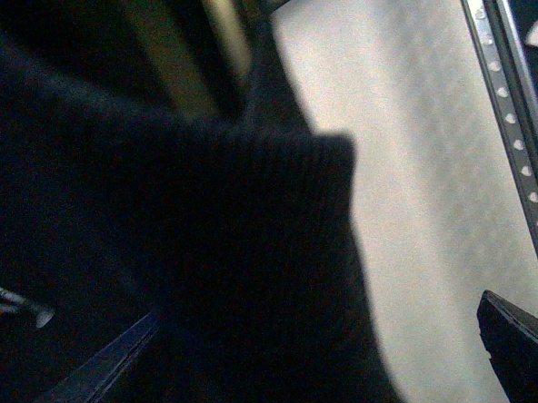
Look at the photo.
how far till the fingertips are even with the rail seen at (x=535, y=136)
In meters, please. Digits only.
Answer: 0.187
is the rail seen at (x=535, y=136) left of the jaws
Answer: no
